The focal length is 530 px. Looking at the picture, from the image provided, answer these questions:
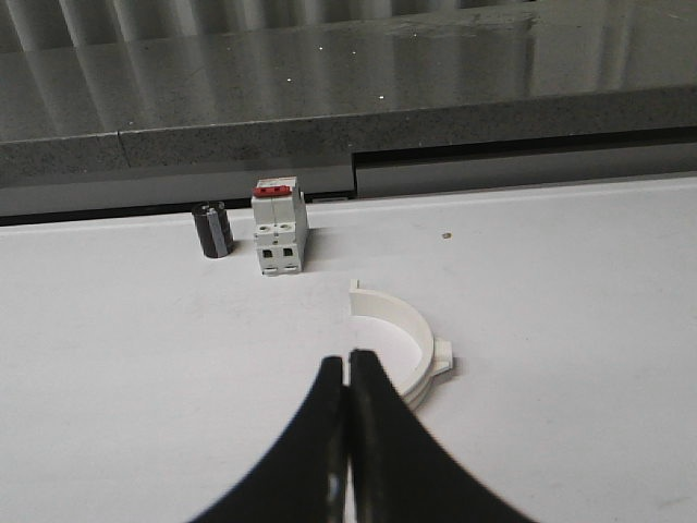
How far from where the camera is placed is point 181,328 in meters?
0.415

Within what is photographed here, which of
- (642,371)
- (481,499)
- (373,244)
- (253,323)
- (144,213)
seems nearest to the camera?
(481,499)

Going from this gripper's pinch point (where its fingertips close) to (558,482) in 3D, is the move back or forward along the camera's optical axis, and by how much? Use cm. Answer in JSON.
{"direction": "forward", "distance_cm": 15.8}

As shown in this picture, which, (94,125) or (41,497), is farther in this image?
(94,125)

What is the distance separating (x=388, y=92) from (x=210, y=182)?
8.28 inches

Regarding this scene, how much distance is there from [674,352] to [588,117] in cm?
24.9

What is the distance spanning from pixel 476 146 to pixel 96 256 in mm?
393

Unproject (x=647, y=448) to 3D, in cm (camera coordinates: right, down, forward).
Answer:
(16.0, 10.5, 28.6)

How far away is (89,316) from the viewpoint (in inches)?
17.38

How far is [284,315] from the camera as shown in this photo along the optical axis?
0.416m

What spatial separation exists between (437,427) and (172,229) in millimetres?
360

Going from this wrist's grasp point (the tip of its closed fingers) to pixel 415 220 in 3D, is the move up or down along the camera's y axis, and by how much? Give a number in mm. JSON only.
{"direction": "up", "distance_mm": 59}

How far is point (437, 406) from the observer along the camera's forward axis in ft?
1.063

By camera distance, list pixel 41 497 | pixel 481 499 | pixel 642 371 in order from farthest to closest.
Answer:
pixel 642 371 > pixel 41 497 > pixel 481 499

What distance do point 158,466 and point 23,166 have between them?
1.295ft

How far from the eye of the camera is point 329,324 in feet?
1.318

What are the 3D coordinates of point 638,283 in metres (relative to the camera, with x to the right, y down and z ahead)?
(0.220, 0.026, 0.405)

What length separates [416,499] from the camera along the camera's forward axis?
64mm

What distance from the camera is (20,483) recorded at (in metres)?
0.307

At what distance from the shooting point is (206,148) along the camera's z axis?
0.535 m

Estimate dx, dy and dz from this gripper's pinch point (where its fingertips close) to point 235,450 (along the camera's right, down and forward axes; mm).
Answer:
(-66, 84, 195)

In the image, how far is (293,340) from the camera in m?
0.390

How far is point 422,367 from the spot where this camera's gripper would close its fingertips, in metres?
0.219

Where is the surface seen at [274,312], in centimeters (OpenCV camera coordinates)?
(-5.5, 5.0, 42.1)

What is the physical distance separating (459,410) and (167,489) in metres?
0.170

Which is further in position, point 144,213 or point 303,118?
point 144,213

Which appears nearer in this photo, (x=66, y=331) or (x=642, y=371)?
(x=642, y=371)
